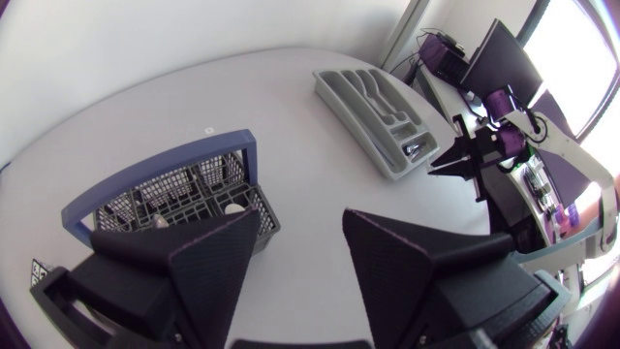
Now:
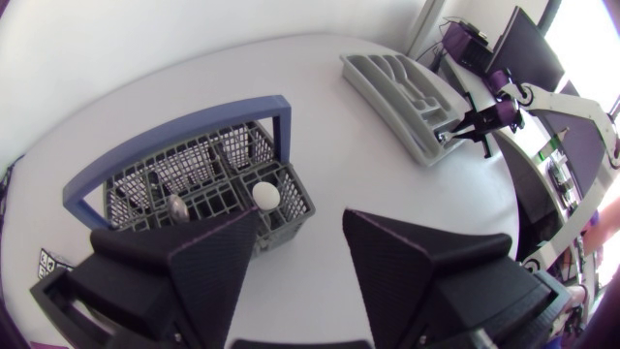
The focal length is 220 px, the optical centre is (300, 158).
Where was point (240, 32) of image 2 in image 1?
[218, 46]
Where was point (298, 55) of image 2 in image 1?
[273, 70]
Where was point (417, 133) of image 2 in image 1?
[385, 147]
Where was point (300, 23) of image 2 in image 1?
[277, 37]
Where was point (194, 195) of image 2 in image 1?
[174, 213]
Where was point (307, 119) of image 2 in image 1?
[279, 136]
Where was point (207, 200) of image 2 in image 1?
[186, 218]
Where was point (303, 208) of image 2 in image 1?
[270, 225]
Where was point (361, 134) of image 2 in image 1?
[330, 150]
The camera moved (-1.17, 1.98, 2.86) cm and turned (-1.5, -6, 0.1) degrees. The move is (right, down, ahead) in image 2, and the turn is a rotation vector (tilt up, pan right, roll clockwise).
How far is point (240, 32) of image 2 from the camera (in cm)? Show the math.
Match in image 1: (218, 46)
Lens distortion: too large to triangulate
Estimated depth ≈ 56.4 cm
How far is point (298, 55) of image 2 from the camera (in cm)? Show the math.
Match in image 1: (273, 70)
Lens distortion: too large to triangulate
Estimated depth ≈ 59.3 cm
